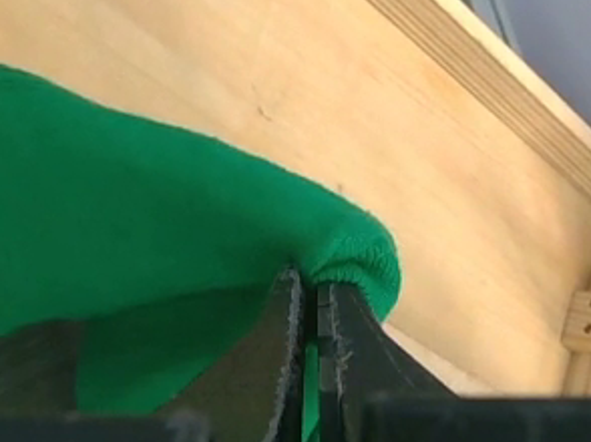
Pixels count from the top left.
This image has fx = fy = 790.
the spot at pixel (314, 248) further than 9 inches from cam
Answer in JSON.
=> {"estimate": false}
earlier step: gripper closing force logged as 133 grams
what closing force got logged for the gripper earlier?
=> 133 grams
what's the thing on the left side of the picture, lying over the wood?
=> a piece of green fabric
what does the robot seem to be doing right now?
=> gripping or handling some cloth
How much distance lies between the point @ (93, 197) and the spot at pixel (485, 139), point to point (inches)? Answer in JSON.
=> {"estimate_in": 17.5}
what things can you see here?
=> there's some green fabric, a dark gripper, and a light wooden surface with a raised wooden edge.
